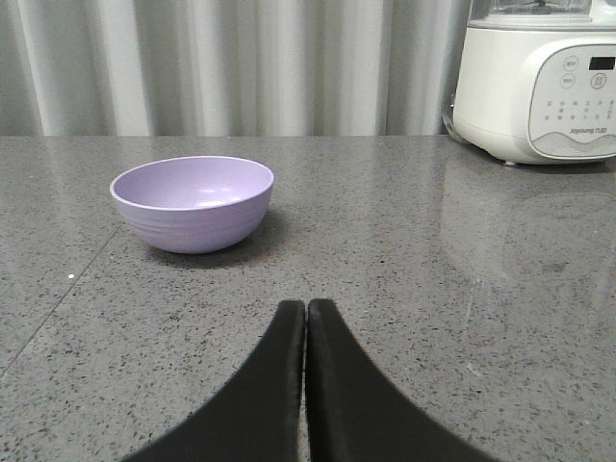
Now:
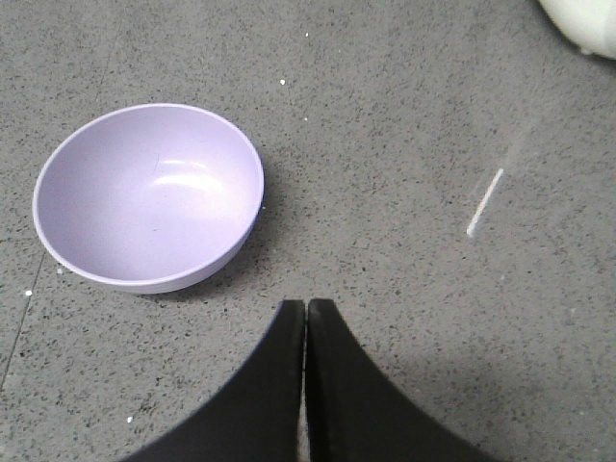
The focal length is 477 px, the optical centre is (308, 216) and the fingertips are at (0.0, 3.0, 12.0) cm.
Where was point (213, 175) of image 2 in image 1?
[235, 194]
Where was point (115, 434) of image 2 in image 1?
[147, 331]
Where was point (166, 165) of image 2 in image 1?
[202, 192]
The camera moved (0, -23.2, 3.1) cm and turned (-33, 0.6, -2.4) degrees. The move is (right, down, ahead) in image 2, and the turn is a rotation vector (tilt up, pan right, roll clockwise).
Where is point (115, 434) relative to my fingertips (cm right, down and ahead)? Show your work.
In image 1: (147, 331)
Lens distortion: small
Without the rotation = (147, 331) rotated by (33, -0.6, 2.4) degrees = (137, 40)
Parallax in y = 40 - 434 = -394 px
Pixels from centre = 40 - 216 = -176 px
Depth = (focal length * move down - pixels from centre * move ahead) / parallax = (477 * (-23.2) - (-176) * 3.1) / (-394) = (-11066.4 - (-545.6)) / (-394) = -10520.8 / (-394) = 26.7 cm
Right of the camera ≈ -10.6 cm
Down from the camera ≈ 12.1 cm
From the fingertips = (right, down, depth) - fingertips = (-10.6, 12.1, 26.7) - (0.0, 3.0, 12.0) = (-10.6, 9.1, 14.7) cm
If I closed now, would that point be between the fingertips? no
